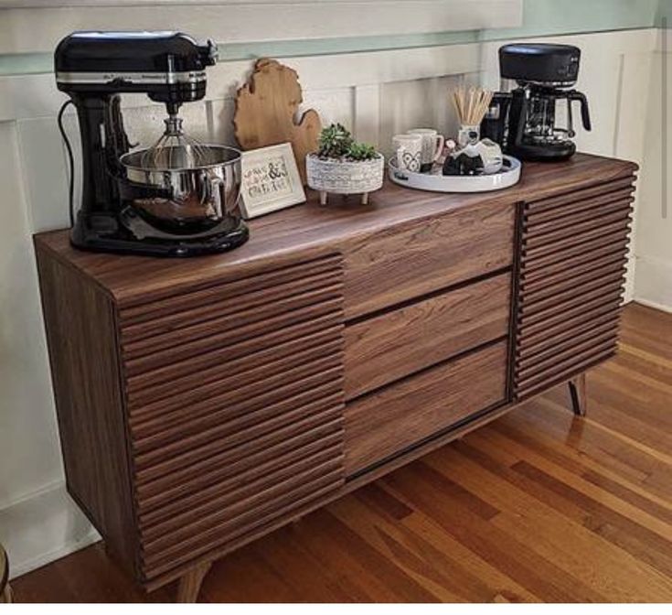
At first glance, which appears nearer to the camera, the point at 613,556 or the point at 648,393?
the point at 613,556

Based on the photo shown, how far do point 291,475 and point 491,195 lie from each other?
0.76m

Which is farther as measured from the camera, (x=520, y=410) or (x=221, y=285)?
(x=520, y=410)

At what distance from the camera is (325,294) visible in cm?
160

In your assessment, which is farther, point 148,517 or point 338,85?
point 338,85

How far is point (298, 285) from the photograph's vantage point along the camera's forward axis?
5.07 feet

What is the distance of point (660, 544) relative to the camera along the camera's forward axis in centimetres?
189

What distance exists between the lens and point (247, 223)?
1.68 meters

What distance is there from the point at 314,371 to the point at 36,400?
60 centimetres

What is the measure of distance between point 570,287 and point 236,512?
1064 millimetres

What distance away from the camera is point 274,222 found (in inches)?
66.7

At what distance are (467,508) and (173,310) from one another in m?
1.00

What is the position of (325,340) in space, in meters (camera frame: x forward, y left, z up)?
(1.63, 0.02, -0.07)

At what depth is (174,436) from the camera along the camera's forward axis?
1456 millimetres

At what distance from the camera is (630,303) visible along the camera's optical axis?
10.7 ft

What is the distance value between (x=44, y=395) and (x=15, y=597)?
43 centimetres

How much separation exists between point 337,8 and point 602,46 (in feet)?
3.73

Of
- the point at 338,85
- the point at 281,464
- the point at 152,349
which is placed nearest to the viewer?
the point at 152,349

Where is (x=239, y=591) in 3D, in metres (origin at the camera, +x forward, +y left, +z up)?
(1.76, 0.20, -0.60)

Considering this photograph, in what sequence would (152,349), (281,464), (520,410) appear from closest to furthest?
(152,349)
(281,464)
(520,410)

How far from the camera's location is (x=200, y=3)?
171cm

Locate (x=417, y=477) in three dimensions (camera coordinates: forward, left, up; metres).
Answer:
(2.15, -0.21, -0.44)

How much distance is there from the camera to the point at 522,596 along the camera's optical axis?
1.73m
